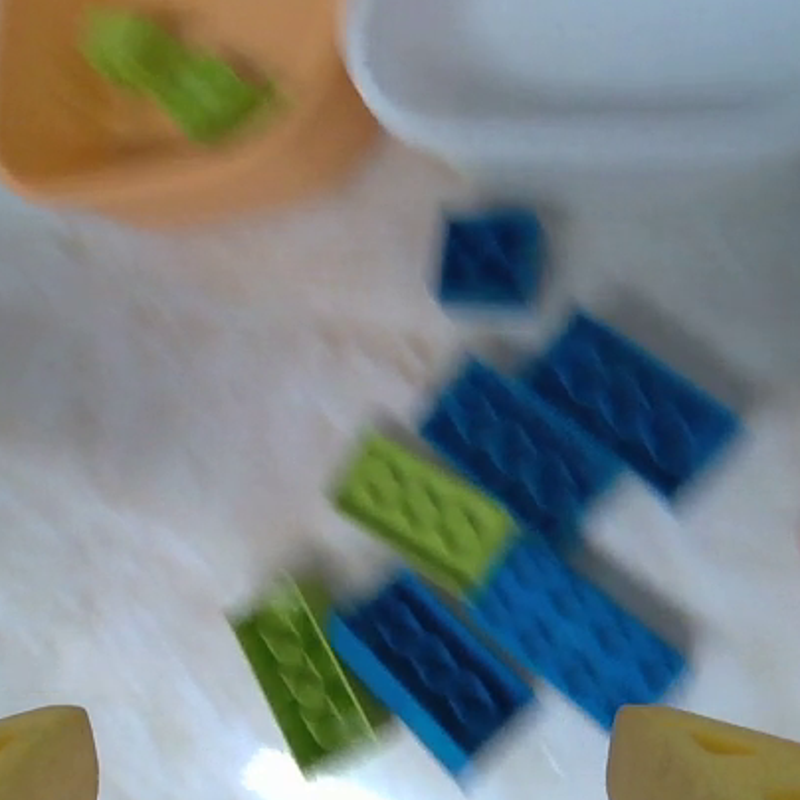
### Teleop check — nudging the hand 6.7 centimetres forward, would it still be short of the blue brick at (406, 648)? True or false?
true

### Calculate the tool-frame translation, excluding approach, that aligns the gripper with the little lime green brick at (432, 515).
right 3 centimetres, then down 6 centimetres

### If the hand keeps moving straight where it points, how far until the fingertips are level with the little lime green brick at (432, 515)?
about 16 centimetres

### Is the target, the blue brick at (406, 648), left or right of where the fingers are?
right

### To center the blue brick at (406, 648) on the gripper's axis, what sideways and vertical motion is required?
right 2 centimetres, then down 9 centimetres

